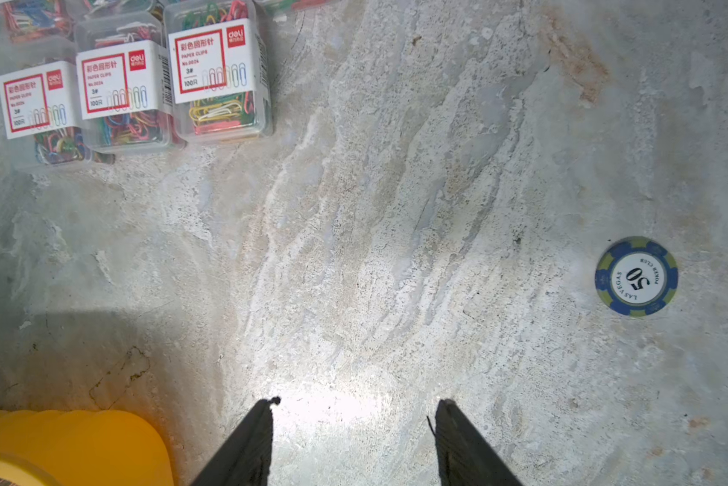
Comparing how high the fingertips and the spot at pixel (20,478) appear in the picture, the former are higher.
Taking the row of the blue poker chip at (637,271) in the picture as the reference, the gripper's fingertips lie below it.
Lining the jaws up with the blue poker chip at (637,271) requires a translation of 16 centimeters right and 1 centimeter up.
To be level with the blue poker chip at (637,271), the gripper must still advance 8 centimeters.
